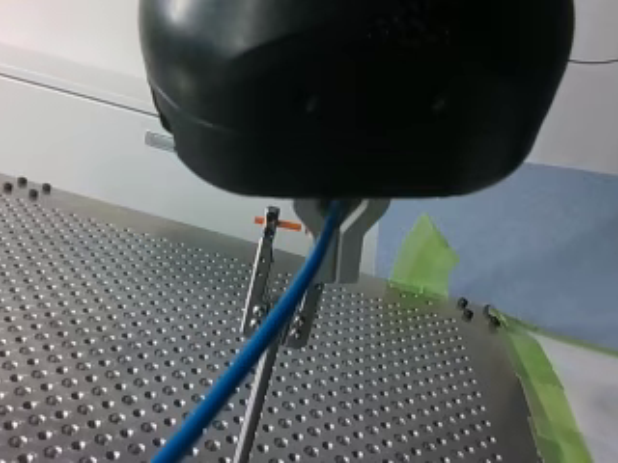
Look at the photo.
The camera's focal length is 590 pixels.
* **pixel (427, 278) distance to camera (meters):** 0.69
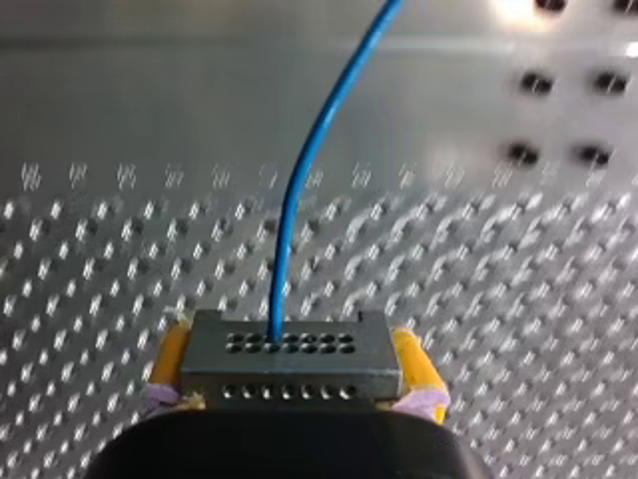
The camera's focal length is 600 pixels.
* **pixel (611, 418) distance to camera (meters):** 0.31
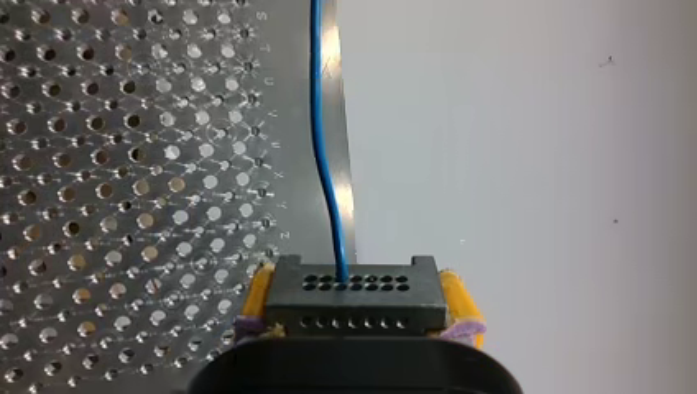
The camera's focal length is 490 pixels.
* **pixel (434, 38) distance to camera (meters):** 0.36
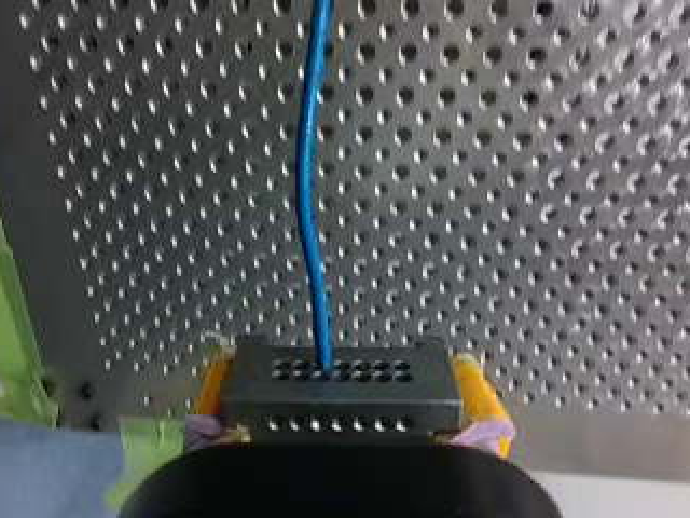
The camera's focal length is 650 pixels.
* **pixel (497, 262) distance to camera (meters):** 0.36
